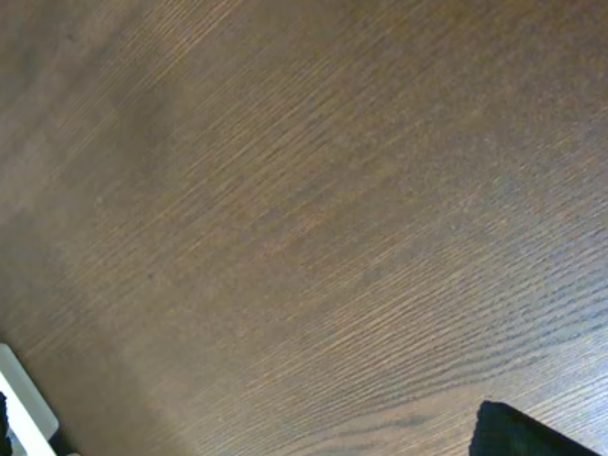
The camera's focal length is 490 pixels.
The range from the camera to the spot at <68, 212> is 340 mm.
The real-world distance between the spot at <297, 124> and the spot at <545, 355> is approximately 192 mm.
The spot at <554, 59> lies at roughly 280 mm from the camera.
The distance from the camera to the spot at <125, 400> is 340 mm.
